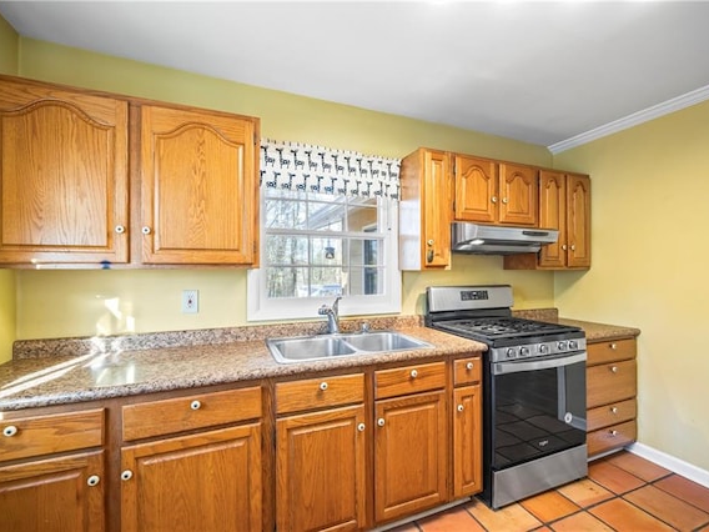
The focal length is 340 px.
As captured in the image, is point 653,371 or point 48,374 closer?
point 48,374

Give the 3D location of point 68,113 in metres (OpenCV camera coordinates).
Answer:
(-1.19, -0.64, 1.40)

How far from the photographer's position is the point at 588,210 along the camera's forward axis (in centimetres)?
274

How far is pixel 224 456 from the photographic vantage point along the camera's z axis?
1.35 m

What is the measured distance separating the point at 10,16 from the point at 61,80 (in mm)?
266

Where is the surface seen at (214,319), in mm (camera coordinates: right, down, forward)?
(-803, 303, 1928)

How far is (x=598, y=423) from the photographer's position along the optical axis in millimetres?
2251

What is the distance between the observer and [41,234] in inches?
53.8

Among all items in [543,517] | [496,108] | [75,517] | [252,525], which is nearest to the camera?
[75,517]

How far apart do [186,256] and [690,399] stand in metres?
3.11

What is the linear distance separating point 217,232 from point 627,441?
3016 millimetres

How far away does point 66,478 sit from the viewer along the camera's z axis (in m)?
1.16

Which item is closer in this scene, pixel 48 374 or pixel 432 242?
pixel 48 374

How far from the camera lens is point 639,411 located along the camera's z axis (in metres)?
2.40

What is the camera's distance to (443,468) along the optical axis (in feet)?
5.76

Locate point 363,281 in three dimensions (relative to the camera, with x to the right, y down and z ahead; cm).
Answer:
(7, 11, 240)

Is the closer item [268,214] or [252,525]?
[252,525]

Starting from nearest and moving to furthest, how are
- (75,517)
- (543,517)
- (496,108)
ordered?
(75,517) → (543,517) → (496,108)

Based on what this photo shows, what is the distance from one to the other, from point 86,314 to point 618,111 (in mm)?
3501

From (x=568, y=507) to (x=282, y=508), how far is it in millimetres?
1564

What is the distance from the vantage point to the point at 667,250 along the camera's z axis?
2.26 meters

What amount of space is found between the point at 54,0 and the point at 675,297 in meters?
3.69

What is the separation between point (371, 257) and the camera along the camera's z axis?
2.42 metres
